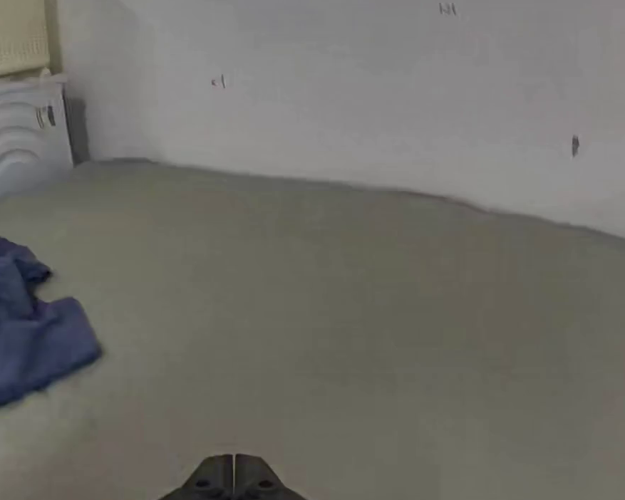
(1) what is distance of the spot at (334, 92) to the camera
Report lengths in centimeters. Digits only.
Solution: 103
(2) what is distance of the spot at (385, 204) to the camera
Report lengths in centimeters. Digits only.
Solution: 89
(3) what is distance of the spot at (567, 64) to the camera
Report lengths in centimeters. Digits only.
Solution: 79
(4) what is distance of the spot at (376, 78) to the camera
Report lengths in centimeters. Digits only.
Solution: 98
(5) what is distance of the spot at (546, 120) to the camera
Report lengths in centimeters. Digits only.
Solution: 86
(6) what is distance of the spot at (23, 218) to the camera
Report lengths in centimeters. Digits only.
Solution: 76
